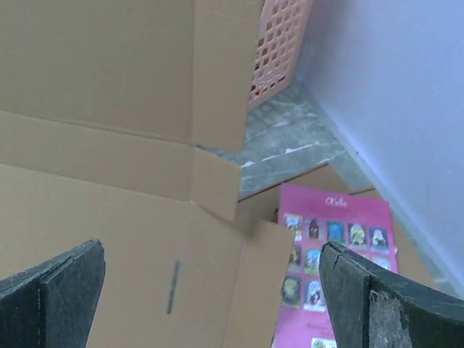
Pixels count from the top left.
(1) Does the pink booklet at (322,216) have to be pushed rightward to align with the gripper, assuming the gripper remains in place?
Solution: no
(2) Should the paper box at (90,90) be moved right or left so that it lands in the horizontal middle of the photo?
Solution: right
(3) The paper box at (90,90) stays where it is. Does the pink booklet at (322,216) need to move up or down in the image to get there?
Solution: up
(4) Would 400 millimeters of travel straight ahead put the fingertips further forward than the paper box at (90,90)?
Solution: yes
